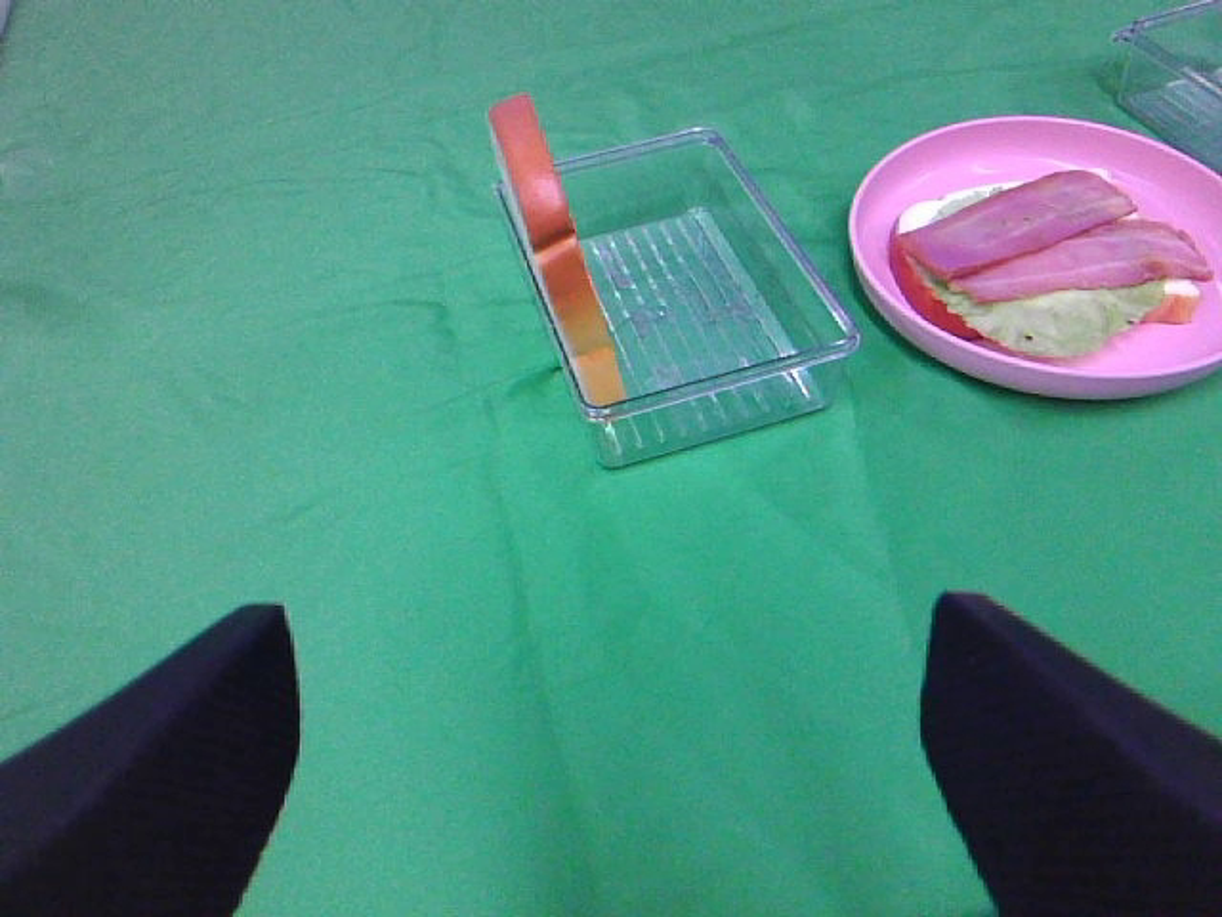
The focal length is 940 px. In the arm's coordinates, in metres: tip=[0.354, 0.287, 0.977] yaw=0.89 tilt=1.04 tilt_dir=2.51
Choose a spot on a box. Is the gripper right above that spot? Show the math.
Box: at (732, 335)
Where the gripper would land: below the picture
Gap right in the picture ~ 0.053 m
Gap up in the picture ~ 0.295 m
Picture right, in the arm's axes = (cos(yaw), sin(yaw)) = (cos(0.89), sin(0.89)) = (0.629, 0.777)
Picture up, in the arm's axes = (-sin(yaw), cos(yaw)) = (-0.777, 0.629)
Move = gap right * picture right + gap up * picture up = 0.053 * (0.629, 0.777) + 0.295 * (-0.777, 0.629) = (-0.196, 0.227) m
New position = tip + move = (0.354, 0.287) + (-0.196, 0.227) = (0.158, 0.514) m
Length of the move = sqrt((-0.196)**2 + 0.227**2) = 0.300 m
Lined up (within 0.02 m)? 0.300 >= 0.02, so no
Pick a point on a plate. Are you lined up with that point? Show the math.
Plate: at (1152, 358)
Where the gripper would land: below the picture
Gap right in the picture ~ 0.254 m
Gap up in the picture ~ 0.263 m
Picture right, in the arm's axes = (cos(yaw), sin(yaw)) = (cos(0.89), sin(0.89)) = (0.629, 0.777)
Picture up, in the arm's axes = (-sin(yaw), cos(yaw)) = (-0.777, 0.629)
Move = gap right * picture right + gap up * picture up = 0.254 * (0.629, 0.777) + 0.263 * (-0.777, 0.629) = (-0.045, 0.363) m
New position = tip + move = (0.354, 0.287) + (-0.045, 0.363) = (0.309, 0.650) m
Length of the move = sqrt((-0.045)**2 + 0.363**2) = 0.366 m
Lined up (within 0.02 m)? 0.366 >= 0.02, so no
